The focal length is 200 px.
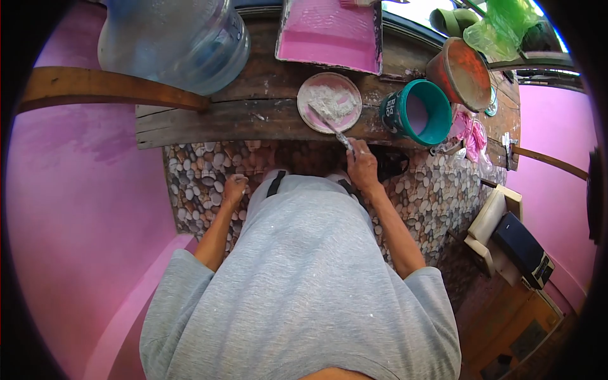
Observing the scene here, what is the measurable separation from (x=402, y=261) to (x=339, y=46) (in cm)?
58.8

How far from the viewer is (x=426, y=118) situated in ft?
1.56

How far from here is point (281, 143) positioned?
121.3 centimetres

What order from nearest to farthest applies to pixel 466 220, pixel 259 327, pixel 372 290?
pixel 259 327 < pixel 372 290 < pixel 466 220

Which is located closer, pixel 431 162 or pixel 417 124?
pixel 417 124

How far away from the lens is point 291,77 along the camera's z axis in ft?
1.58

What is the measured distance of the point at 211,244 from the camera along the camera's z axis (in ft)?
1.26

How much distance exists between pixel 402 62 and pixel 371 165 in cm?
40.2

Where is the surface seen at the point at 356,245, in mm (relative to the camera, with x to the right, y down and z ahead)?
(79, 79, 290)

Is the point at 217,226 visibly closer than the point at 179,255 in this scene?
No

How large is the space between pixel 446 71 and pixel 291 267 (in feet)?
1.93

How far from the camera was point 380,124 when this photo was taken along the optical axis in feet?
1.74

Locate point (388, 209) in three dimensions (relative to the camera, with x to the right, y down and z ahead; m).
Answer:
(0.186, 0.033, 0.407)

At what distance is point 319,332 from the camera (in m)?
0.15

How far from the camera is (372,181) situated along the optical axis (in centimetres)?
42.5

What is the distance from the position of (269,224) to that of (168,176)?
54.72 inches

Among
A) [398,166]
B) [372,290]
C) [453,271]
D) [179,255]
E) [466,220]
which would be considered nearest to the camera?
[372,290]

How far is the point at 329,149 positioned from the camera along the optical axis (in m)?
1.21

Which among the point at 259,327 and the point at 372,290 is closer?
the point at 259,327

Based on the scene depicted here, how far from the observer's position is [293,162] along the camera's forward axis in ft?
4.15

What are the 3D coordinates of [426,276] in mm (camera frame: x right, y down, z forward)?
(226, 154, 289)

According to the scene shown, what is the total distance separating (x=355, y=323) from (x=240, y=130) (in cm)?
53.2

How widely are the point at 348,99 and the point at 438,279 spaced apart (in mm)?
501
